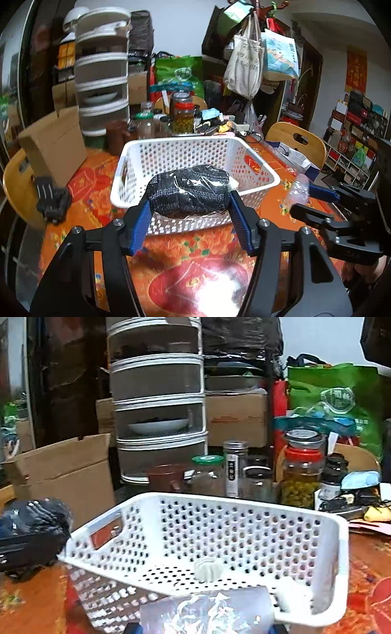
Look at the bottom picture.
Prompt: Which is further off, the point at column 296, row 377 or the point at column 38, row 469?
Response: The point at column 296, row 377 is further away.

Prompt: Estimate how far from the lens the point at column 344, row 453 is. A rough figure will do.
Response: 100 cm.

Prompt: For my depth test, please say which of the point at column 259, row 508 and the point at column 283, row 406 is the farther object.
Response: That would be the point at column 283, row 406.

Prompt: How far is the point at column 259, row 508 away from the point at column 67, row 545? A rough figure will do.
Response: Estimated: 25 cm.

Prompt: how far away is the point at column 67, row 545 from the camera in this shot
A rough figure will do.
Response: 32 cm.

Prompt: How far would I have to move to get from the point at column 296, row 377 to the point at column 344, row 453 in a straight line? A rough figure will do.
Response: Just about 37 cm.

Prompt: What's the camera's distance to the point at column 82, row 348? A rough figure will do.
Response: Roughly 122 cm from the viewpoint.

